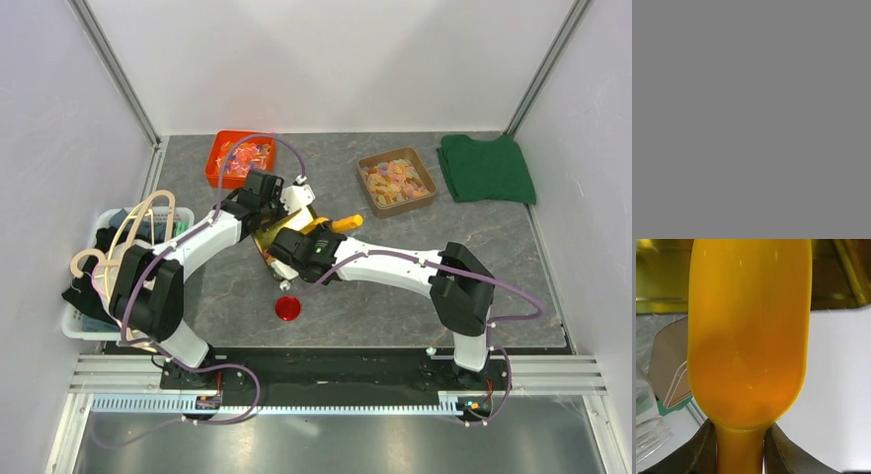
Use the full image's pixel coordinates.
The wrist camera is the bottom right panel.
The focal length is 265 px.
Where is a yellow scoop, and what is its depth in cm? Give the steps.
Pixel: (749, 318)
Endpoints: (689, 377), (804, 379)
Apparent size = sqrt((804 - 689)^2 + (379 - 377)^2) = 115 px
Actual size: about 5.0 cm
Distance from the camera = focal length * actual size / apparent size = 265 * 5.0 / 115 = 11.5 cm
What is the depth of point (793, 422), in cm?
70.1
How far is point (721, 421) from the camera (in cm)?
11.6
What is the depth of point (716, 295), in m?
0.103
